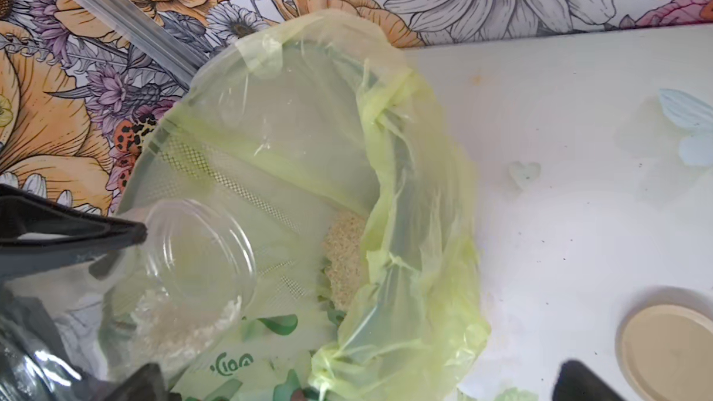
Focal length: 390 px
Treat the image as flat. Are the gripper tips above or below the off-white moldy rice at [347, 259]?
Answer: below
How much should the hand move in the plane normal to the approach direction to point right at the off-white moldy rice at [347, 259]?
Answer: left by 17mm, then down by 204mm
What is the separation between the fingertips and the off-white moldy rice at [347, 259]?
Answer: approximately 345mm
